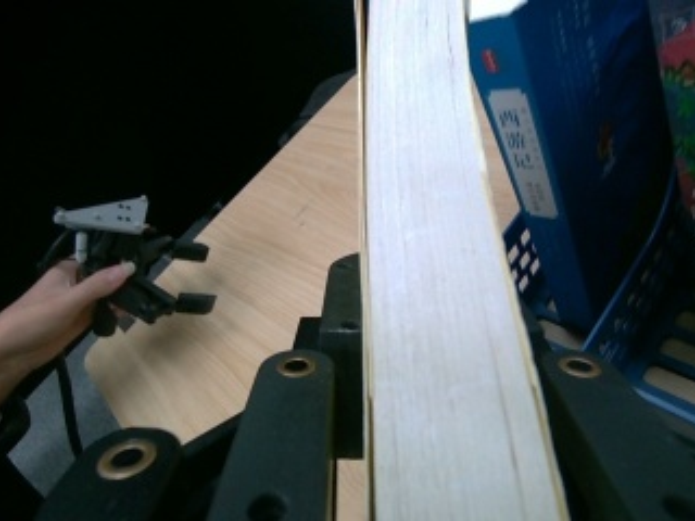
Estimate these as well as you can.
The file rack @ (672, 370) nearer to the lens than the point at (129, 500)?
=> nope
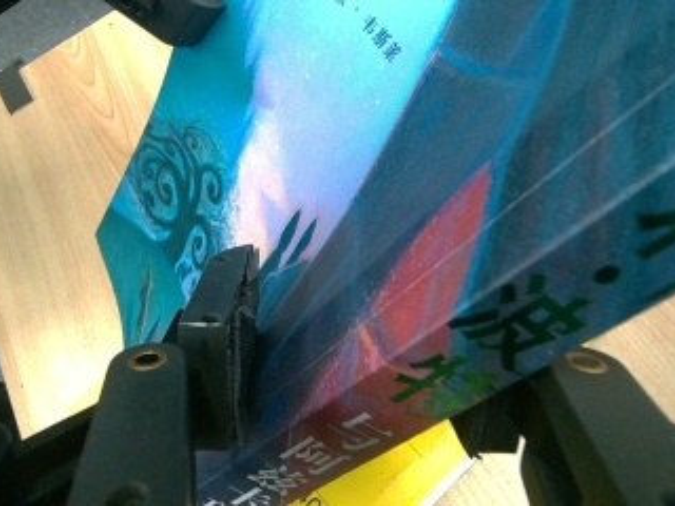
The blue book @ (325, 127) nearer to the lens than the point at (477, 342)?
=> nope
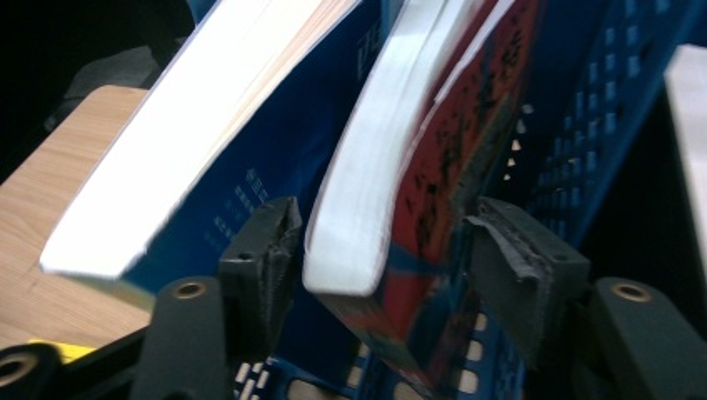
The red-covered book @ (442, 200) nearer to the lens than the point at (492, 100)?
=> yep
